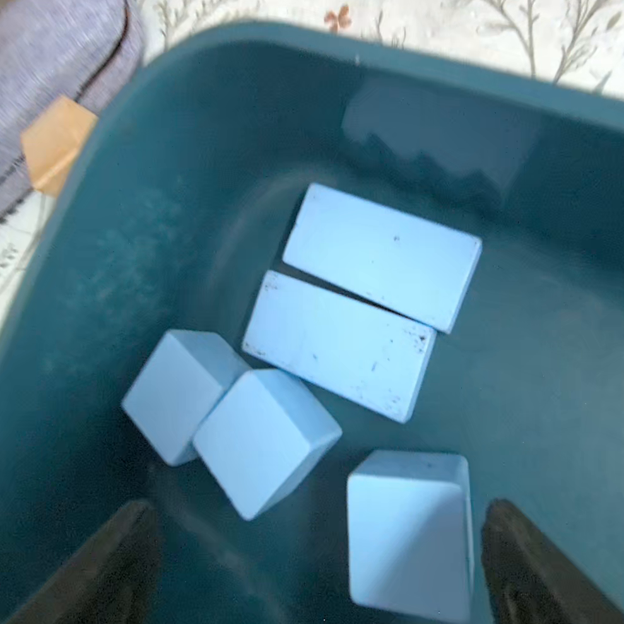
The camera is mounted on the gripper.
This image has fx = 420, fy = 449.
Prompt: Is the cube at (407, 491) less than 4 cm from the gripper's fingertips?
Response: yes

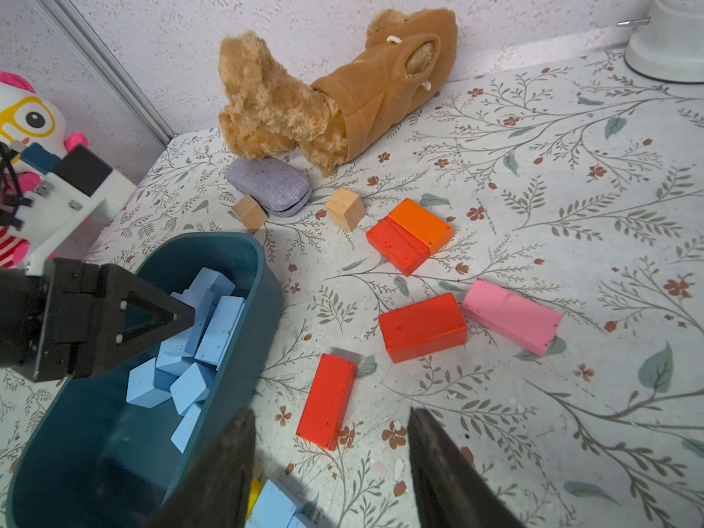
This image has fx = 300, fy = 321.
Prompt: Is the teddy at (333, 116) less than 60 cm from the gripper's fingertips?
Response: yes

